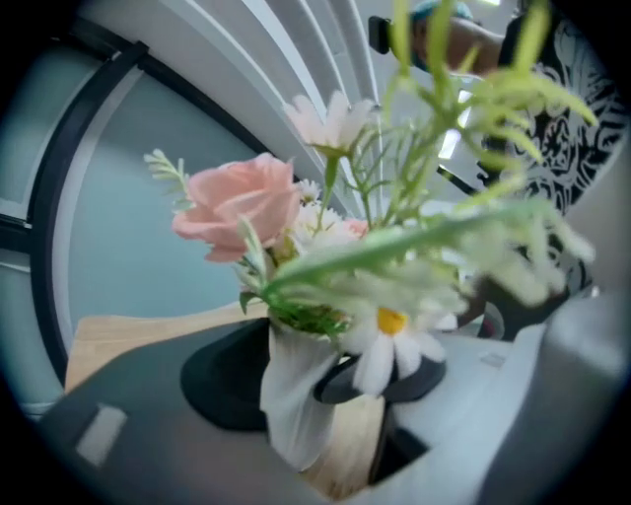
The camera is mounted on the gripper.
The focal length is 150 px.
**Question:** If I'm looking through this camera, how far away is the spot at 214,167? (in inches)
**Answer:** 30.9

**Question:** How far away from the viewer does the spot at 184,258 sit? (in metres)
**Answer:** 0.701

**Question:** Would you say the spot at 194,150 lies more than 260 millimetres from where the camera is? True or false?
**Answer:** True.

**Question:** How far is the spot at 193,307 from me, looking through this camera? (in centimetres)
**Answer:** 75.3

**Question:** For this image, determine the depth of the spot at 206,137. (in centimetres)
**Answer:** 67.6

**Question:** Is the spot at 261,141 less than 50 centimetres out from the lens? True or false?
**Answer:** False.

